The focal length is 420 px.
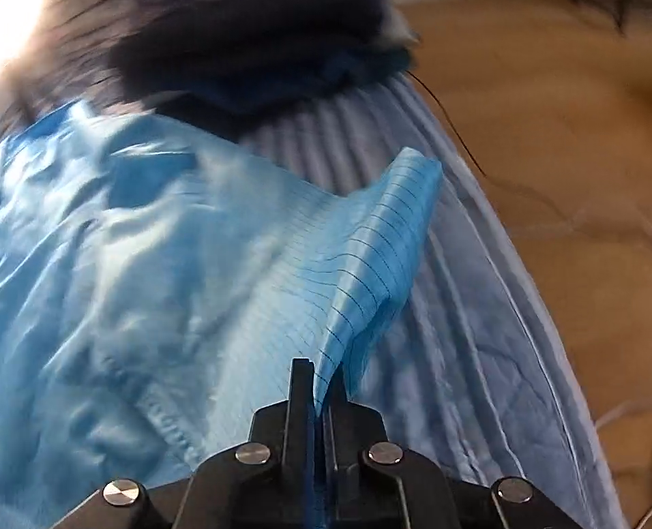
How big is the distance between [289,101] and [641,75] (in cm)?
118.9

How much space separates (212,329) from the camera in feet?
0.885

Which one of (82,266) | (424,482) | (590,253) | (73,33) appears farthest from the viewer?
(73,33)

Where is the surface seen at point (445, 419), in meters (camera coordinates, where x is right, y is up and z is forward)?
(0.068, -0.088, 0.223)

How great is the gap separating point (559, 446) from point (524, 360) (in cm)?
5.9

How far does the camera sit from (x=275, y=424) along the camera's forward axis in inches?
3.67

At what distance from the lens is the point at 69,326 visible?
0.977 ft

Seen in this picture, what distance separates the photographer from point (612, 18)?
1168mm

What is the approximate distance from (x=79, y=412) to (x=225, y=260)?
0.158 m

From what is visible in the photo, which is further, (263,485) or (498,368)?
(498,368)

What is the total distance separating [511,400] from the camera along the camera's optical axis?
222 mm

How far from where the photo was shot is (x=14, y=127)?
1.993 ft

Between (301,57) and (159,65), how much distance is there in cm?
13.9

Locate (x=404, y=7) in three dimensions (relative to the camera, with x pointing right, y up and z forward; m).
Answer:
(0.323, 1.020, 1.444)

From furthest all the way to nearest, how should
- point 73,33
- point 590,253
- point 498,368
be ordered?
point 73,33, point 590,253, point 498,368

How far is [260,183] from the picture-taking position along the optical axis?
1.101 ft

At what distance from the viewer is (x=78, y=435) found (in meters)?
0.247

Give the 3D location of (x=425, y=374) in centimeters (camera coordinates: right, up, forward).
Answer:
(5.9, -6.5, 24.0)

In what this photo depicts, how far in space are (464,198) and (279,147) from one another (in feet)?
0.569

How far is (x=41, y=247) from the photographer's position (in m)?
0.355

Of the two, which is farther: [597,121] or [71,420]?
[597,121]

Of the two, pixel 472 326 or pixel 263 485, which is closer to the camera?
pixel 263 485

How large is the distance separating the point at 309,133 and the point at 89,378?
11.08 inches
